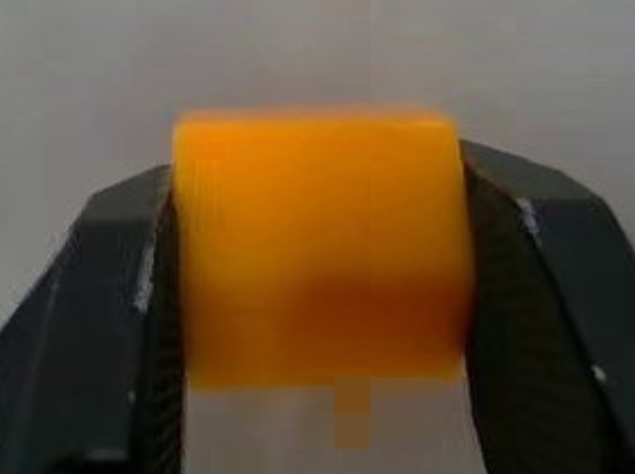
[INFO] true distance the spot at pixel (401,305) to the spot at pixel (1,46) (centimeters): 7.7
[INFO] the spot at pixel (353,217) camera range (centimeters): 8.3
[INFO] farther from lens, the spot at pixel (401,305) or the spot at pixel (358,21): spot at pixel (358,21)
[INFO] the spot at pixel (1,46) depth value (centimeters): 12.6
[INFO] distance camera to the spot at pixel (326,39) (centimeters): 12.3
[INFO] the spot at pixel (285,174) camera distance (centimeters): 8.4
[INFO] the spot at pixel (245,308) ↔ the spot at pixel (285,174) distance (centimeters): 1.3
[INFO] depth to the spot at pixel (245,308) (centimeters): 8.4
